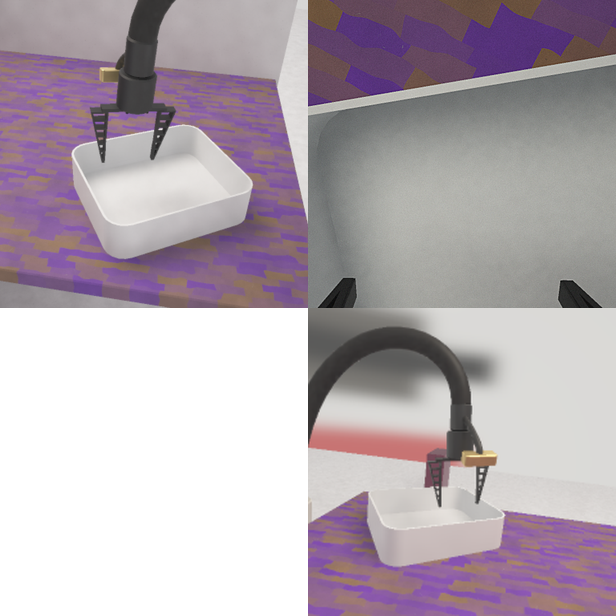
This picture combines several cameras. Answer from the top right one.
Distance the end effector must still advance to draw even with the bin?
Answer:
roughly 0.074 m
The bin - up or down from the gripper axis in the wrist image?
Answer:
up
